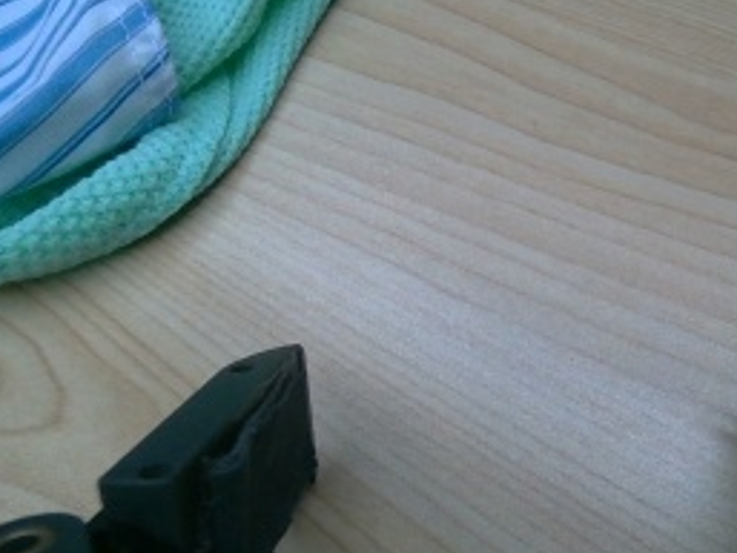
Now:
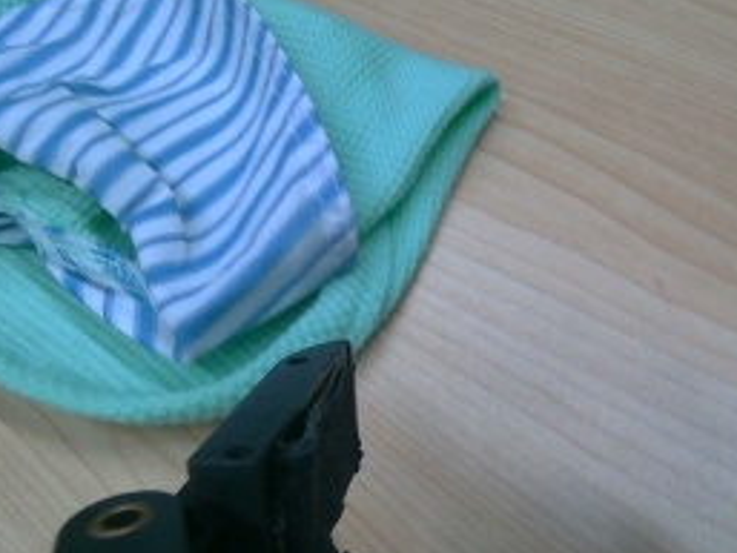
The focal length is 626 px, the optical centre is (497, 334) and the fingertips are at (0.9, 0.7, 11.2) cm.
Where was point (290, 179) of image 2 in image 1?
[87, 3]
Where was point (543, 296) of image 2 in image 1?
[402, 142]
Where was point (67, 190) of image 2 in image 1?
out of view
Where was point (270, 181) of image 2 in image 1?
[68, 13]
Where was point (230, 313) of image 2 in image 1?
[14, 152]
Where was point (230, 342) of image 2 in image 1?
[17, 186]
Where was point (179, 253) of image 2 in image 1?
out of view
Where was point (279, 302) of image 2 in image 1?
[81, 144]
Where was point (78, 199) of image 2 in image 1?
out of view
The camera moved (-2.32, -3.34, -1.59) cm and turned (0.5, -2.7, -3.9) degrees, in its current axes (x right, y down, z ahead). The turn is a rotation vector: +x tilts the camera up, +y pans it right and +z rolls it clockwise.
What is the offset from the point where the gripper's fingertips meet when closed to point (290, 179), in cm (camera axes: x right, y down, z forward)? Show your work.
Same point in image 1: (87, 3)
Lens distortion: small
Corrected for the turn = (87, 3) rotated by (-0.5, 2.7, 3.9) degrees = (152, -6)
Shift in y = -6 - 179 = -185 px
Pixels from centre = -6 - 334 = -340 px
Depth = (focal length × move down - pixels from centre × move ahead) / shift = (626 × (-3.34) - (-340) × (-1.59)) / (-185) = (-2090.84 - 540.6) / (-185) = -2631.44 / (-185) = 14.2 cm
Right of the camera = (x - centre x) × depth / focal length = (290 - 497) × 14.2 / 626 = -4.7 cm
Down from the camera = (y - centre y) × depth / focal length = (179 - 334) × 14.2 / 626 = -3.5 cm
From the fingertips = (right, down, depth) - fingertips = (-4.7, -3.5, 14.2) - (0.9, 0.7, 11.2) = (-5.6, -4.2, 3.0) cm
Between the fingers? no
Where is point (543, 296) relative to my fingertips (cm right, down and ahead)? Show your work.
Same point in image 1: (402, 142)
Lens distortion: small
Corrected for the turn = (402, 142) rotated by (-0.5, 2.7, 3.9) degrees = (445, 144)
Shift in y = 144 - 296 = -152 px
Pixels from centre = 144 - 334 = -190 px
Depth = (focal length × move down - pixels from centre × move ahead) / shift = (626 × (-3.34) - (-190) × (-1.59)) / (-152) = (-2090.84 - 302.1) / (-152) = -2392.94 / (-152) = 15.7 cm
Right of the camera = (x - centre x) × depth / focal length = (543 - 497) × 15.7 / 626 = 1.2 cm
Down from the camera = (y - centre y) × depth / focal length = (296 - 334) × 15.7 / 626 = -1.0 cm
From the fingertips = (right, down, depth) - fingertips = (1.2, -1.0, 15.7) - (0.9, 0.7, 11.2) = (0.3, -1.7, 4.5) cm
Between the fingers? no
